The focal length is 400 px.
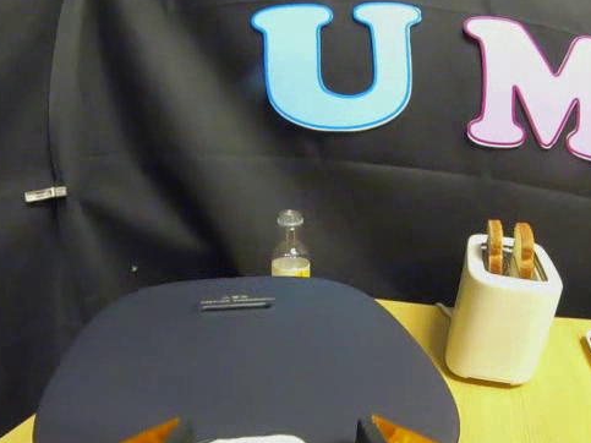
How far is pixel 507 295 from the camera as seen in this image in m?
0.406

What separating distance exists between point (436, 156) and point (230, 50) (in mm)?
477

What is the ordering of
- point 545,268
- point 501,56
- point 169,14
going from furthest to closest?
point 169,14
point 501,56
point 545,268

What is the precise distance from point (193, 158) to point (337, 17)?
0.445 meters

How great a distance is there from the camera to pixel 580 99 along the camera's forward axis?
0.584 meters

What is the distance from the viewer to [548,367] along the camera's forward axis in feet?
1.486

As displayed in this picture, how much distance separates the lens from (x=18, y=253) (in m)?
0.710

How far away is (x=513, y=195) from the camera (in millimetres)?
668

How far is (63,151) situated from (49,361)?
58.3cm

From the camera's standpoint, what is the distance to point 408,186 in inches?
28.33

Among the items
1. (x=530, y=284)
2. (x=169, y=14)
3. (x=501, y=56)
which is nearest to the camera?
(x=530, y=284)

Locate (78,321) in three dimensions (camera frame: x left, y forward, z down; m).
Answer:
(0.557, 0.864, 0.278)

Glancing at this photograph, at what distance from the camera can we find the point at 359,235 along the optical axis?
763mm

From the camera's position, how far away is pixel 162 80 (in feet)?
2.554

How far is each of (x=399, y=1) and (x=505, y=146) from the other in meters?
0.378

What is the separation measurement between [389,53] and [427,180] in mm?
288

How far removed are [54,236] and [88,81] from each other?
0.442m

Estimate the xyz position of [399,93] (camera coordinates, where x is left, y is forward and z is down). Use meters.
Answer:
(-0.196, 0.687, -0.277)

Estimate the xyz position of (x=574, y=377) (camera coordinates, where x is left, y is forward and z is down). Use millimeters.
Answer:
(-411, 416, 237)

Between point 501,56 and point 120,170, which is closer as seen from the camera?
point 501,56

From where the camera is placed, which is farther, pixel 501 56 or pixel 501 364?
pixel 501 56

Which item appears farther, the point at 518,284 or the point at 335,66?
the point at 335,66

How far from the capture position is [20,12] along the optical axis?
0.639 m
